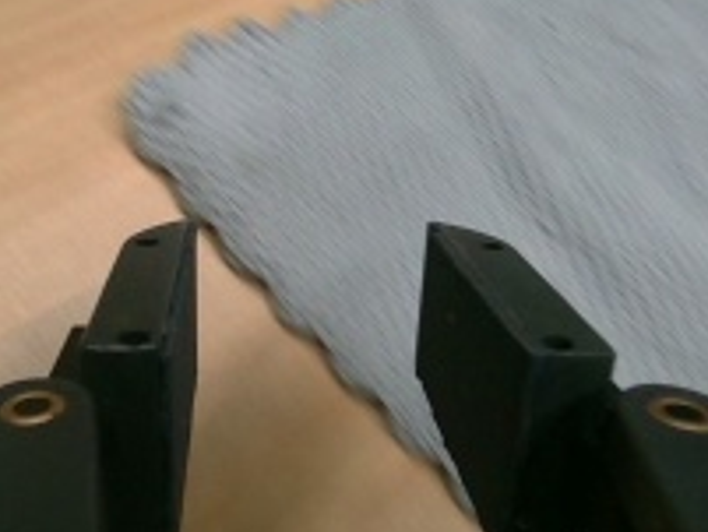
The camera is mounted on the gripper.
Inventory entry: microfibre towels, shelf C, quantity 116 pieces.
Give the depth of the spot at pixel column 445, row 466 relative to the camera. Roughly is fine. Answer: Roughly 13cm
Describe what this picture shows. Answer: A black two-fingered gripper is held over a grey-blue cloth with a wavy edge, lying on a light brown surface.
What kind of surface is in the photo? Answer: It is a light brown surface that looks like wood.
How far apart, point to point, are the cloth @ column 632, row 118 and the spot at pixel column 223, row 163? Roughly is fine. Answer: Roughly 9cm
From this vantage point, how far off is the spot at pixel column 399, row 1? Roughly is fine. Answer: Roughly 18cm
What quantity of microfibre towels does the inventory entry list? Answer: 116 pieces
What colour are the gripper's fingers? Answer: Black
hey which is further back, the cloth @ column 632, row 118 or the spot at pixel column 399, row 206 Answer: The cloth @ column 632, row 118
